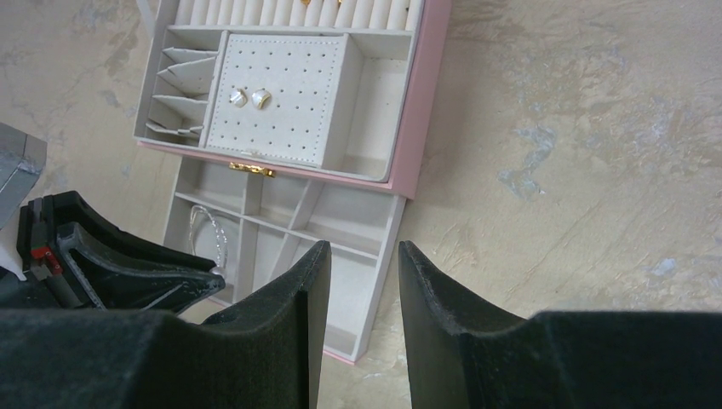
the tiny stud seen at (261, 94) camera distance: 0.273 m.
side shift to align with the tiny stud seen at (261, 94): Left: 0.077 m.
